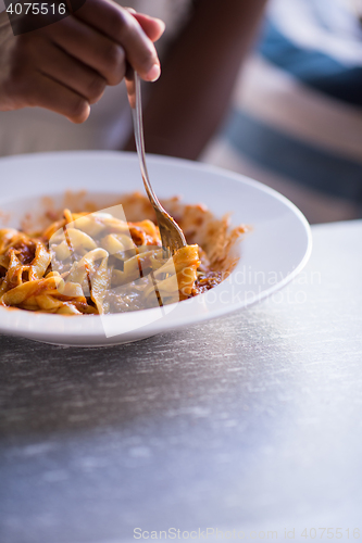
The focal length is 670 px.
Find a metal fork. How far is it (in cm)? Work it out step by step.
Pixel: (161, 214)
Edge pixels: (128, 68), (172, 253)
Size in pixels = √((172 − 128)² + (253 − 68)²) = 190 px
Physical size ≈ 14.5 cm
Distance from the camera = focal length × physical size / size in pixels = 670 × 14.5 / 190 = 51.1 cm
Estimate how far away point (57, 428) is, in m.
0.381
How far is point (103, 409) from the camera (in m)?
0.394
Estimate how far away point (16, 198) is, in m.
0.574
